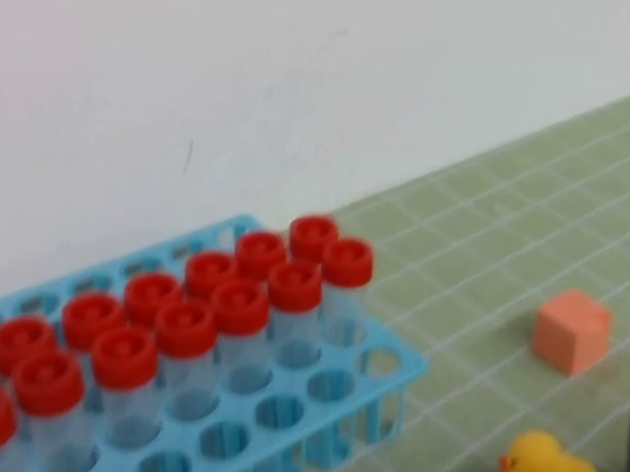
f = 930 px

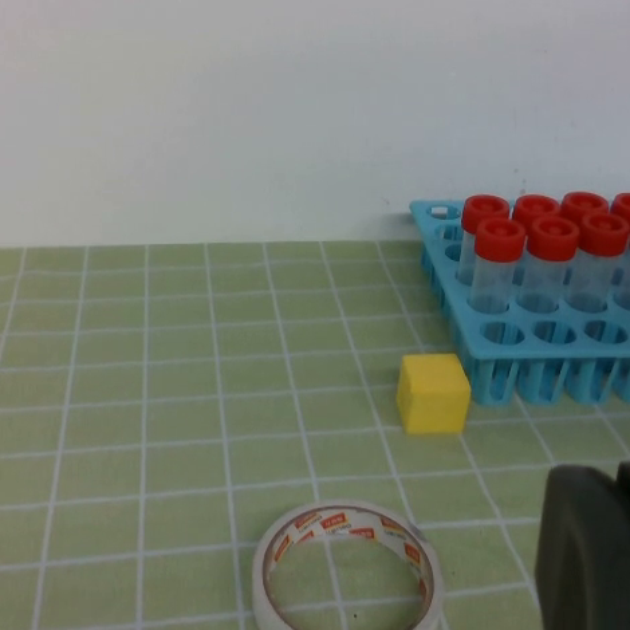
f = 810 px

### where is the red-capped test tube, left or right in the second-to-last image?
left

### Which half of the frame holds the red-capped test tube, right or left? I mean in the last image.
right

